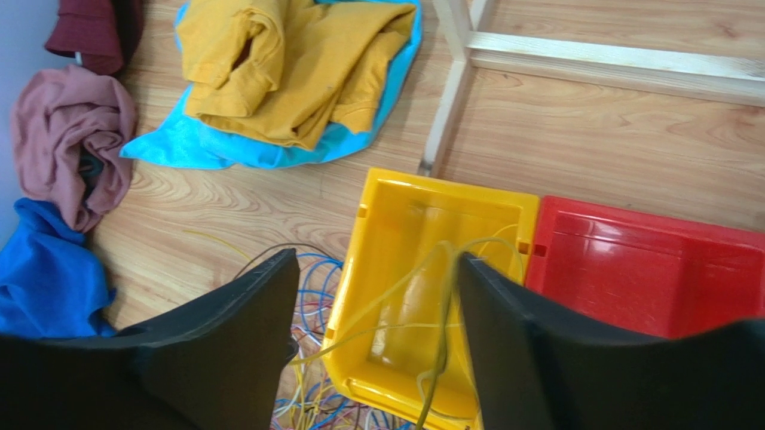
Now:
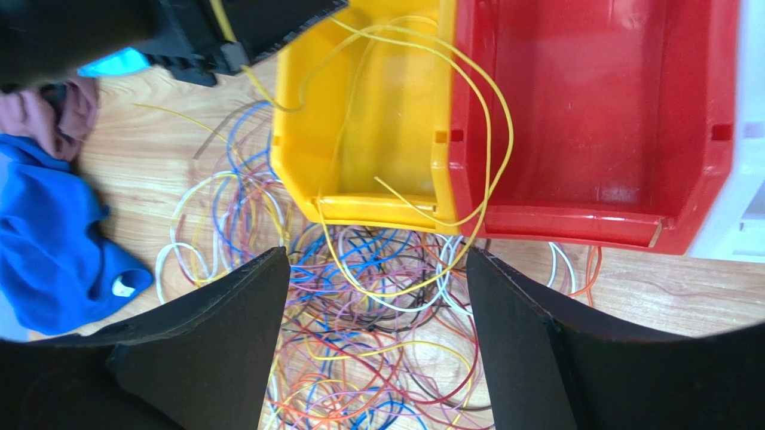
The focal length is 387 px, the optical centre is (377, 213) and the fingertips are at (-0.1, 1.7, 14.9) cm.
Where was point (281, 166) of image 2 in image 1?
[330, 357]
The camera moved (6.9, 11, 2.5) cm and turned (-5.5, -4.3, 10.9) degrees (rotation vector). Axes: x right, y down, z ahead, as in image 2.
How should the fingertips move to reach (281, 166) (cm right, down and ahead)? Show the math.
In image 1: (330, 357)
Lens distortion: small
Corrected for the turn = (330, 357) rotated by (5.5, 4.3, -10.9) degrees = (384, 319)
Parallax in y = 319 − 166 = 153 px
Pixels from centre = 319 − 213 = 106 px
Depth = (focal length × move down − pixels from centre × move ahead) ÷ parallax = (387 × 11 − 106 × 2.5) ÷ 153 = (4257 − 265) ÷ 153 = 3992 ÷ 153 = 26.1 cm
Right of the camera = (x − centre x) × depth ÷ focal length = (281 − 377) × 26.1 ÷ 387 = -6.5 cm
Down from the camera = (y − centre y) × depth ÷ focal length = (166 − 213) × 26.1 ÷ 387 = -3.2 cm
From the fingertips = (right, down, depth) − fingertips = (-6.5, -3.2, 26.1) − (-0.1, 1.7, 14.9) = (-6.4, -4.9, 11.2) cm
Between the fingers? no
